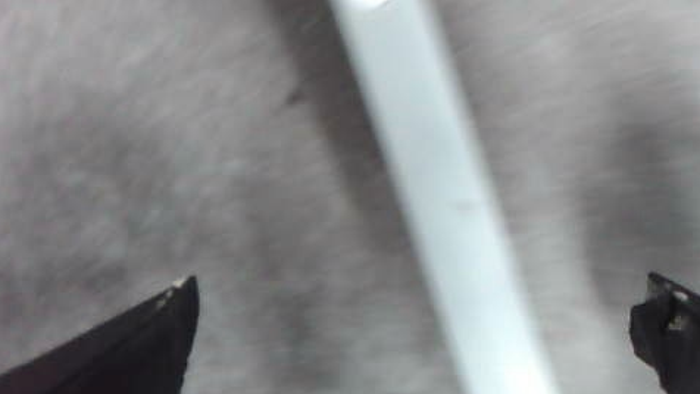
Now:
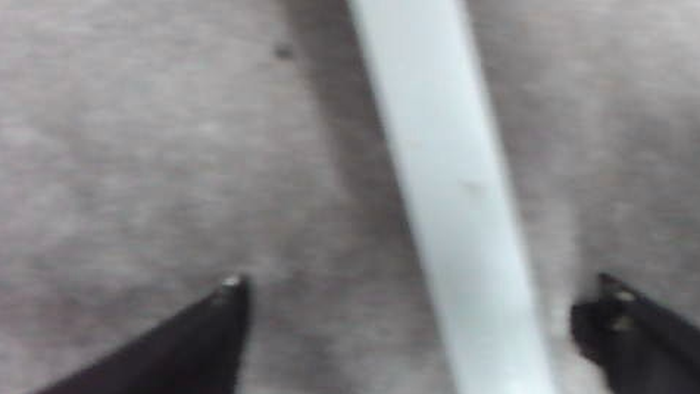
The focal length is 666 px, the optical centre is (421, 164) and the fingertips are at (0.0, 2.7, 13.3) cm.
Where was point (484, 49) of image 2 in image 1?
[468, 89]
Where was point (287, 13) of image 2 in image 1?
[296, 65]
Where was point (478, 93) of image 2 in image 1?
[463, 128]
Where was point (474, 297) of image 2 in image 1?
[471, 302]
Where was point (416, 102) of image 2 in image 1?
[413, 135]
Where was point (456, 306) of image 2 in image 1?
[455, 307]
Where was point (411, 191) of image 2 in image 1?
[408, 207]
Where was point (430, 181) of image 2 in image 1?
[425, 199]
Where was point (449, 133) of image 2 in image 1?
[443, 160]
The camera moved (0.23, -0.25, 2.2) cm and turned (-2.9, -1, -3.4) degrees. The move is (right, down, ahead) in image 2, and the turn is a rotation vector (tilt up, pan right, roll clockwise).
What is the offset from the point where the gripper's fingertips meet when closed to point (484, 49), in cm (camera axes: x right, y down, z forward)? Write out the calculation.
Same point in image 1: (468, 89)
Lens distortion: small
Without the rotation = (468, 89) rotated by (2.9, 1, 3.4) degrees = (485, 58)
Disparity in y = 58 - 49 = 9 px, too small to triangulate
Depth ~ 13.7 cm
Right of the camera = (x - centre x) * depth / focal length = (484 - 421) * 13.7 / 666 = 1.3 cm
Down from the camera = (y - centre y) * depth / focal length = (49 - 164) * 13.7 / 666 = -2.4 cm
Offset = (right, down, depth) - fingertips = (1.3, -2.4, 13.7) - (0.0, 2.7, 13.3) = (1.3, -5.1, 0.4) cm
Is that point where the fingertips would close? no
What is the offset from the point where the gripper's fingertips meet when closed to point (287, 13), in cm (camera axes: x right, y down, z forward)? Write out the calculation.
Same point in image 1: (296, 65)
Lens distortion: small
Without the rotation = (296, 65) rotated by (2.9, 1, 3.4) degrees = (314, 24)
Disparity in x = 314 - 287 = 27 px
Pixels from centre = 314 - 421 = -107 px
Depth = (focal length * move right - pixels from centre * move ahead) / disparity = (666 * 0.23 - (-107) * 2.2) / 27 = (153.18 - (-235.4)) / 27 = 388.58 / 27 = 14.4 cm
Right of the camera = (x - centre x) * depth / focal length = (287 - 421) * 14.4 / 666 = -2.9 cm
Down from the camera = (y - centre y) * depth / focal length = (13 - 164) * 14.4 / 666 = -3.3 cm
Offset = (right, down, depth) - fingertips = (-2.9, -3.3, 14.4) - (0.0, 2.7, 13.3) = (-2.9, -6.0, 1.1) cm
Is that point where the fingertips would close? no
